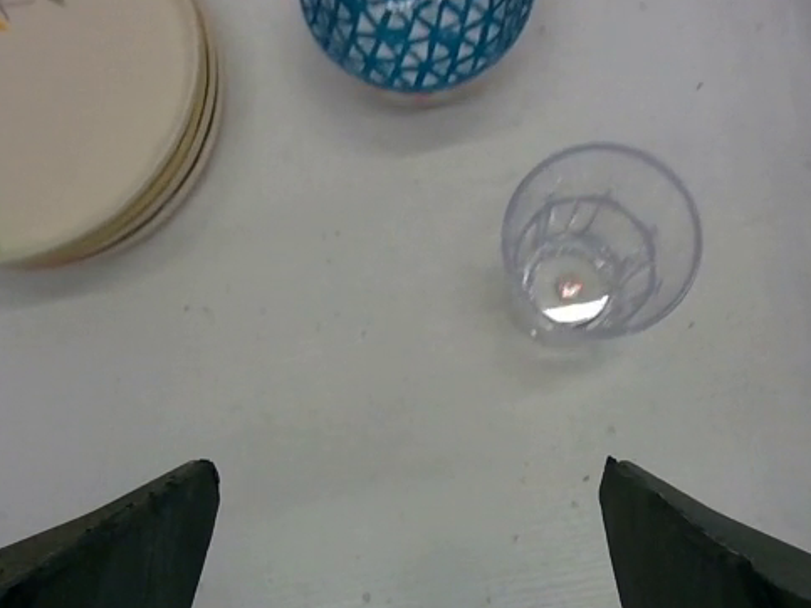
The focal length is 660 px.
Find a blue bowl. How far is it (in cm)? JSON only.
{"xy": [407, 44], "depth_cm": 36.4}
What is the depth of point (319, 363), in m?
0.363
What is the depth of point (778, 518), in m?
0.348
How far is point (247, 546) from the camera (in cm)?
35.8
